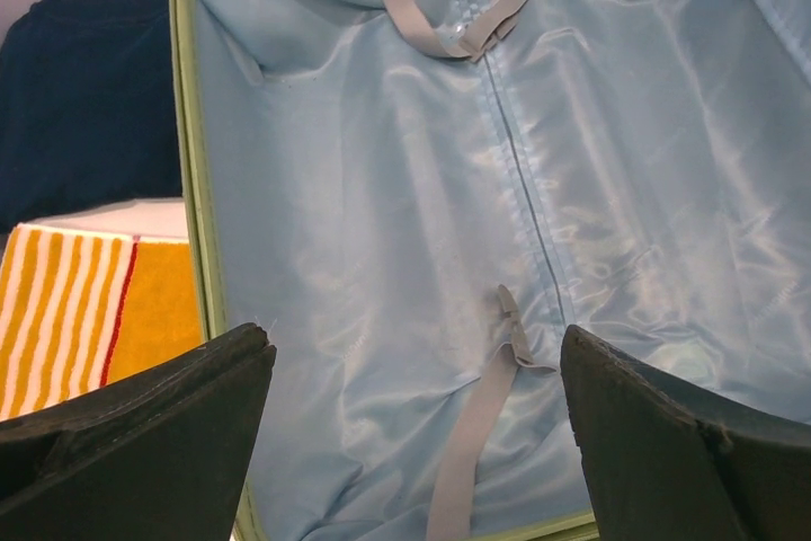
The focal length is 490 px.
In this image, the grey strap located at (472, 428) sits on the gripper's right.
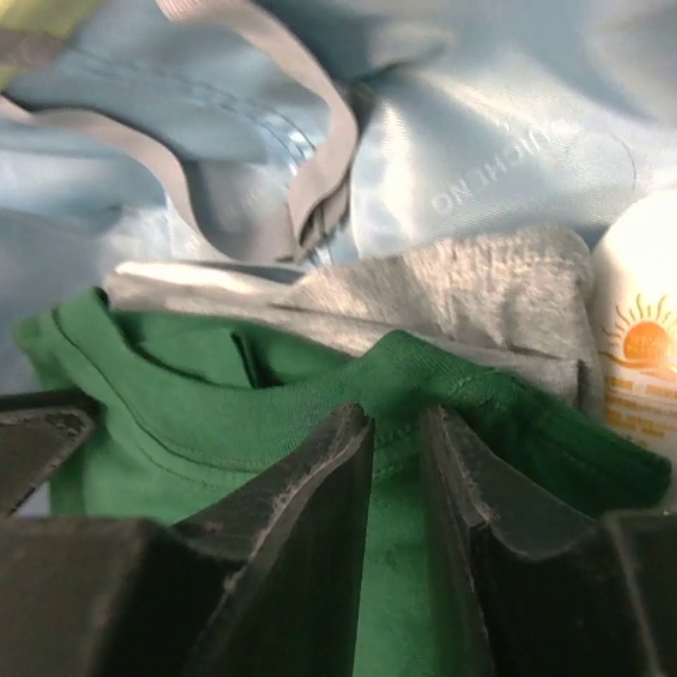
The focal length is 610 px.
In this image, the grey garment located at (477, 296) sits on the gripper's right.
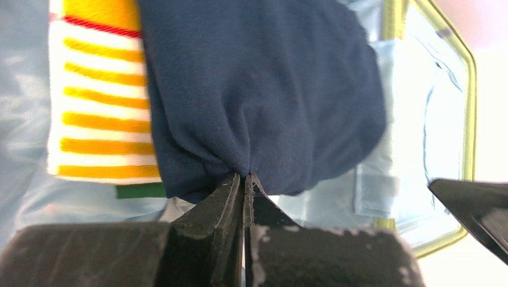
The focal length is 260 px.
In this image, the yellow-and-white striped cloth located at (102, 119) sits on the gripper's left.
